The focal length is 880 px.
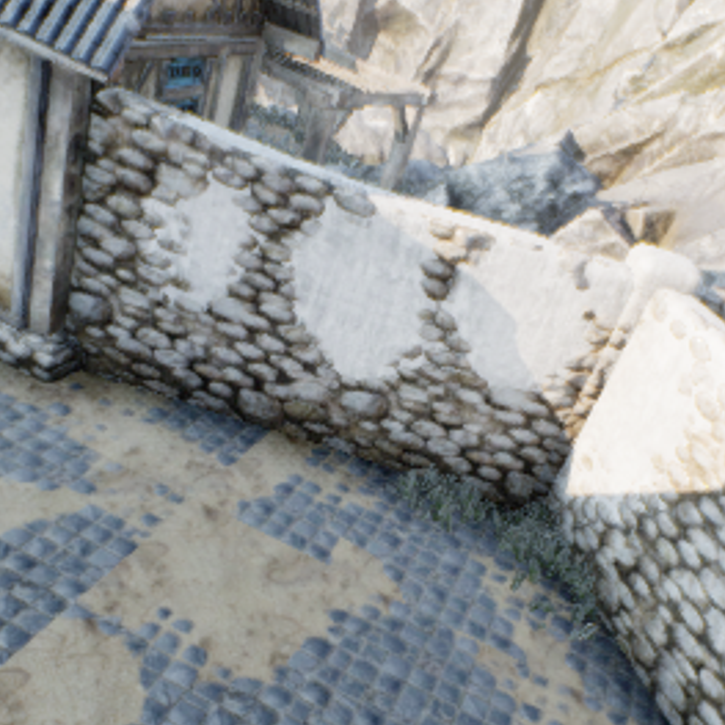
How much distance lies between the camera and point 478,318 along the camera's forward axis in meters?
9.73

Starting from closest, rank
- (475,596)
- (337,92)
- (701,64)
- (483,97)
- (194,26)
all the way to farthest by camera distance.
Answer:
1. (475,596)
2. (194,26)
3. (337,92)
4. (701,64)
5. (483,97)

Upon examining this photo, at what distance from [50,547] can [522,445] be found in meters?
5.35

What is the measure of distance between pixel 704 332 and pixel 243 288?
473cm

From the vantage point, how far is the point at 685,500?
8382 millimetres

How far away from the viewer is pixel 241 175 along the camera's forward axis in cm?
940

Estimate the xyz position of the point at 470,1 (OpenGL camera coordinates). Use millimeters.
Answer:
(4273, 13895, -38777)

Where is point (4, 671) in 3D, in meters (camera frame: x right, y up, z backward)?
(-2.69, -2.33, -6.26)

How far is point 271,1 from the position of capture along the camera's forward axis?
12.4 m

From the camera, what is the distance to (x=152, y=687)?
6.53 meters

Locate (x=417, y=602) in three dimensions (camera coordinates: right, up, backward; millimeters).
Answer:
(546, -2406, -8439)

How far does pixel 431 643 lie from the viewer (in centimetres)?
795

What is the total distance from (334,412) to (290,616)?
10.4 feet

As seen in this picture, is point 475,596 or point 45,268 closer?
point 475,596

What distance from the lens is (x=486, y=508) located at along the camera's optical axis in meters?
10.1

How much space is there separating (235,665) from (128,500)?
2.29 metres

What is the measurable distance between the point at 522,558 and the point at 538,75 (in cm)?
2842

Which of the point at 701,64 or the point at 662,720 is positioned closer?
the point at 662,720

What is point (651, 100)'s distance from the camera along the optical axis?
65.8 feet

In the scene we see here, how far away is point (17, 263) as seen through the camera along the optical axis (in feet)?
31.9

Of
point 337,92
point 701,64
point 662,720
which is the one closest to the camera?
point 662,720

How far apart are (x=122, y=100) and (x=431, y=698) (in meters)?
6.48

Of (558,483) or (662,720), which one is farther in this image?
(558,483)
